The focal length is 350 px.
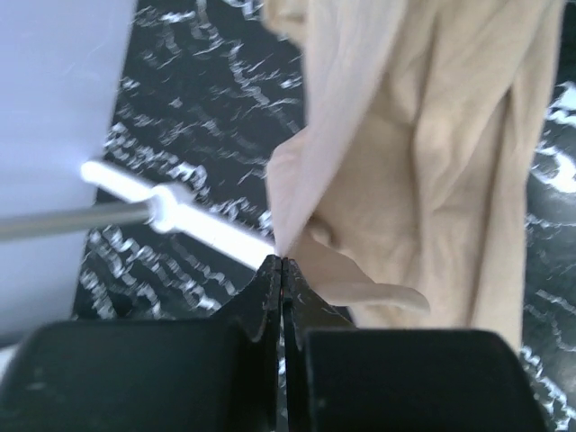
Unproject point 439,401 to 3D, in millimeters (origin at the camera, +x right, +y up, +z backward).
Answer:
(13, -15, -29)

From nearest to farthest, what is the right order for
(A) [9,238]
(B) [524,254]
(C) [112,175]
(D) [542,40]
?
(D) [542,40] < (B) [524,254] < (A) [9,238] < (C) [112,175]

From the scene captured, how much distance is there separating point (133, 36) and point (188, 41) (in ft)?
0.37

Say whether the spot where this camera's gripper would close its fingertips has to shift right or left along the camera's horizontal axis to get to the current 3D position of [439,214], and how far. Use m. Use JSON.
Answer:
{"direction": "right", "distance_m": 0.116}

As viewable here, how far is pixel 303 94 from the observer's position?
329 mm

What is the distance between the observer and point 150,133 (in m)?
0.46

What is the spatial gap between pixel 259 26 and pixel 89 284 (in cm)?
47.7

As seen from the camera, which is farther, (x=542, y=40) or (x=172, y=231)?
(x=172, y=231)

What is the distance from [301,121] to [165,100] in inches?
8.17

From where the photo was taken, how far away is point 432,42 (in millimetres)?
241

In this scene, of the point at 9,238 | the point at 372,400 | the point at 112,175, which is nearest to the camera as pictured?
the point at 372,400

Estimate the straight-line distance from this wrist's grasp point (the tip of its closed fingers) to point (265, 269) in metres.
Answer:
0.03

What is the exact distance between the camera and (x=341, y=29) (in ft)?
0.86

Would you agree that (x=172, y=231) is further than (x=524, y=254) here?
Yes

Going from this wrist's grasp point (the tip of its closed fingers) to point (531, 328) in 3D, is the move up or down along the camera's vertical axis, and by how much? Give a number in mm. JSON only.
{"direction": "down", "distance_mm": 57}

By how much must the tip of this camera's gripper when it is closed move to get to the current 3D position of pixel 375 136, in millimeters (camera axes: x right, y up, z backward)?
(71, 86, -131)

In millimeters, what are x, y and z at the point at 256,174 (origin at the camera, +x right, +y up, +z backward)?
(-35, 47, -366)

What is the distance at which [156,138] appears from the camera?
0.46 metres

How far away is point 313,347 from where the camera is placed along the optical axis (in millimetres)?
36

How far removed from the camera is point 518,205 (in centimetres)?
23.7

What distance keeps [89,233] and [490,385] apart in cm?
62.9

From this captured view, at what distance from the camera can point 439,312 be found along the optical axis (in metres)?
0.27

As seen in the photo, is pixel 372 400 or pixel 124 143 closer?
pixel 372 400

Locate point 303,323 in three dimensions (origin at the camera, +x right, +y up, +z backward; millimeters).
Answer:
(3, -23, -78)

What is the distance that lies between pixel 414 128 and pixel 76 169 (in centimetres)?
47.0

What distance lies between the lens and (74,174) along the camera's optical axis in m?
0.51

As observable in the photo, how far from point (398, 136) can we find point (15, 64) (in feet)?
1.42
